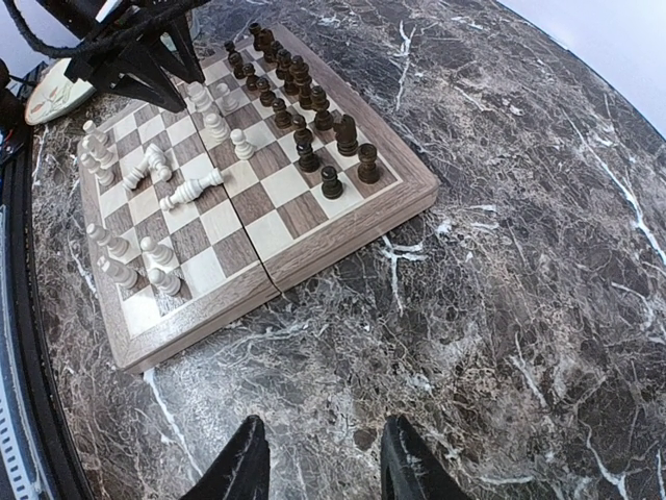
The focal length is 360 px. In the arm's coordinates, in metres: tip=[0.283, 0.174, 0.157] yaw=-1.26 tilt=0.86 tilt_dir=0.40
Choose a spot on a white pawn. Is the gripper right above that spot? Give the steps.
White pawn: pixel (244, 148)
Where the gripper would land: (348, 412)
Offset right in the image: about -0.078 m
Offset up in the image: about 0.202 m
Image right, in the arm's axes = (cos(yaw), sin(yaw)) = (cos(-1.26), sin(-1.26)) = (0.306, -0.952)
Image up, in the arm's axes = (-sin(yaw), cos(yaw)) = (0.952, 0.306)
Move = offset right * image right + offset up * image up = -0.078 * (0.306, -0.952) + 0.202 * (0.952, 0.306) = (0.168, 0.136) m
Target = tip + move = (0.283, 0.174) + (0.168, 0.136) = (0.451, 0.310) m
Length of the move = sqrt(0.168^2 + 0.136^2) = 0.216 m
Lined up (within 0.02 m)? 0.216 >= 0.02, so no
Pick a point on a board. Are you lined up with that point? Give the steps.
Board: pixel (262, 231)
Where the gripper would land: (348, 412)
Offset right in the image: about -0.058 m
Offset up in the image: about 0.129 m
Image right, in the arm's axes = (cos(yaw), sin(yaw)) = (cos(-1.26), sin(-1.26)) = (0.306, -0.952)
Image up, in the arm's axes = (-sin(yaw), cos(yaw)) = (0.952, 0.306)
Move = offset right * image right + offset up * image up = -0.058 * (0.306, -0.952) + 0.129 * (0.952, 0.306) = (0.105, 0.095) m
Target = tip + move = (0.283, 0.174) + (0.105, 0.095) = (0.388, 0.269) m
Length of the move = sqrt(0.105^2 + 0.095^2) = 0.142 m
Lined up (within 0.02 m)? 0.142 >= 0.02, so no
